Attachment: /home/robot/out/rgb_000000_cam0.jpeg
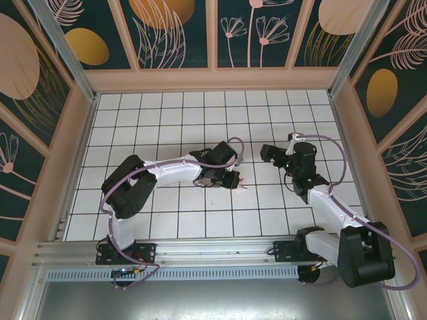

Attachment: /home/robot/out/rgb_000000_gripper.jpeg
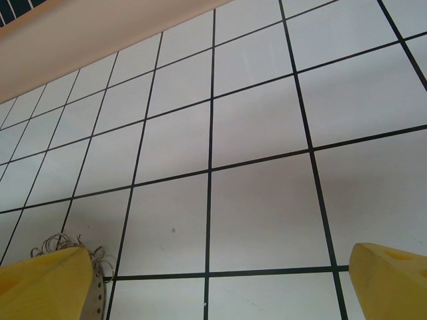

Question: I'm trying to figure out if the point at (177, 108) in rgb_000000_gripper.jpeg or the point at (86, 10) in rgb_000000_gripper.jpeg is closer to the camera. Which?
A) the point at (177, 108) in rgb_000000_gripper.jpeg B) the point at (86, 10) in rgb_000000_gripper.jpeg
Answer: A

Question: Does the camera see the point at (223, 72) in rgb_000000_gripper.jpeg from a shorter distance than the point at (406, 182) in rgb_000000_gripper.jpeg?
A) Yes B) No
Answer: B

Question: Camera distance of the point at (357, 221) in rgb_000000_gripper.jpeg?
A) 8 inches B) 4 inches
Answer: A

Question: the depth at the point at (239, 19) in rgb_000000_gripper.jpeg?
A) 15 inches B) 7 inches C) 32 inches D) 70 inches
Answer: A

